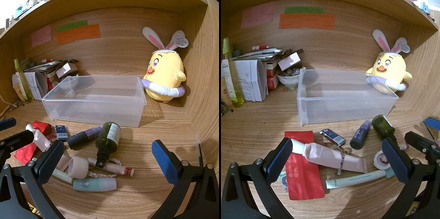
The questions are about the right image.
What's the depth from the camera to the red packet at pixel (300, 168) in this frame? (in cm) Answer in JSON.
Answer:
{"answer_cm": 14.7}
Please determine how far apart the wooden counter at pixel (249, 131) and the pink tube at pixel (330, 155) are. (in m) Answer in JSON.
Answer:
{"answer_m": 0.198}
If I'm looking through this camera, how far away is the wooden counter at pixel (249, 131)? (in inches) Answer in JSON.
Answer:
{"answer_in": 7.9}
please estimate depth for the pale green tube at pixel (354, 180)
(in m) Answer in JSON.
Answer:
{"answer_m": 0.142}
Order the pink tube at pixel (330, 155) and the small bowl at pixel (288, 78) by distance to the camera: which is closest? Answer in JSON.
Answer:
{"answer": "pink tube"}
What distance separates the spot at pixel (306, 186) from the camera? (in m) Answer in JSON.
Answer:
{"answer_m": 0.128}
